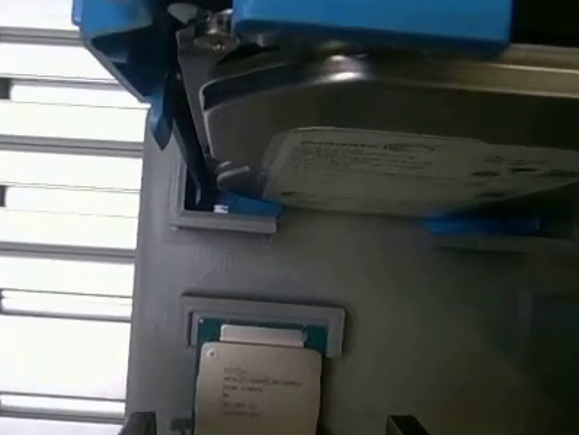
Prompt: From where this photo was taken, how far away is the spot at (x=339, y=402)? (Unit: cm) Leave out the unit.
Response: 20.8

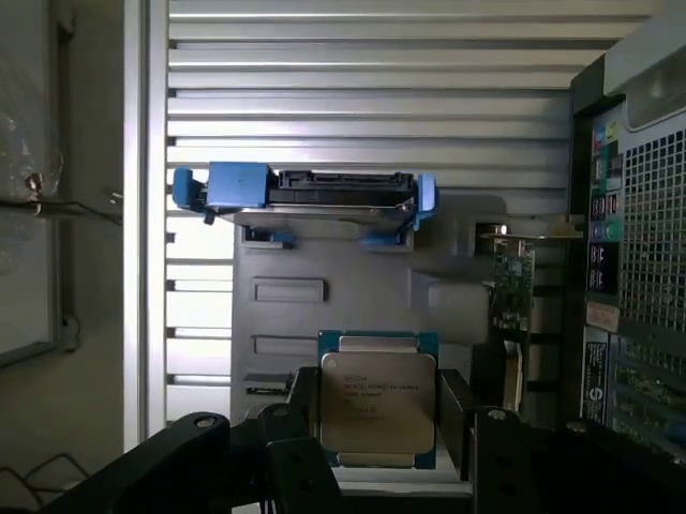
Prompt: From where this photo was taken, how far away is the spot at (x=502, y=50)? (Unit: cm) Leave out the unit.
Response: 33.5

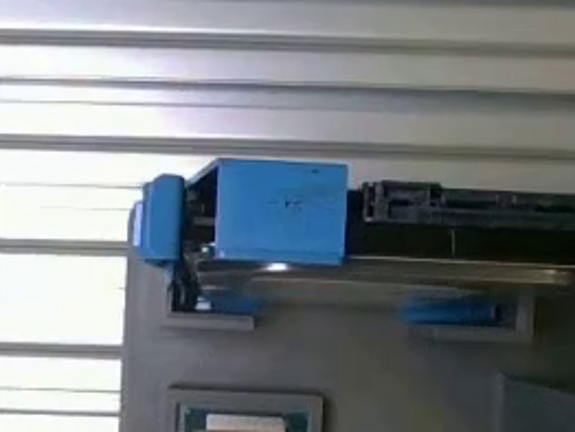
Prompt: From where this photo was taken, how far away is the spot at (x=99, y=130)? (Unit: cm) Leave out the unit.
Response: 33.5

